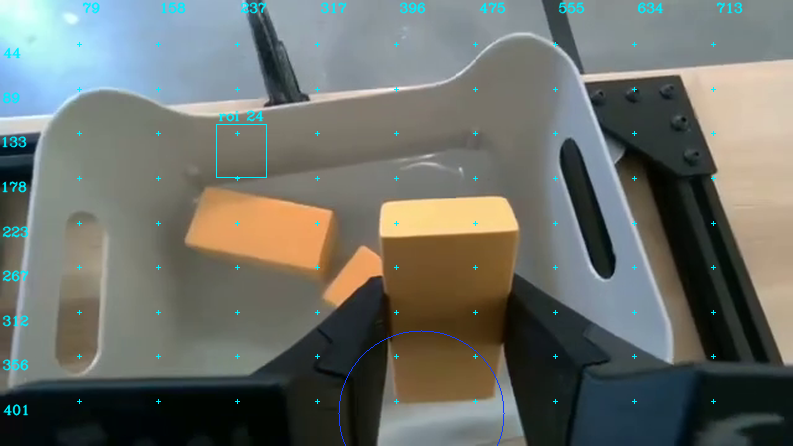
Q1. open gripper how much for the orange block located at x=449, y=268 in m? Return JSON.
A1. {"value_m": 0.027}

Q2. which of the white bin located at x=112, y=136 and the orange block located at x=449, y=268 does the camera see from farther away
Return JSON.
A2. {"value": "white bin"}

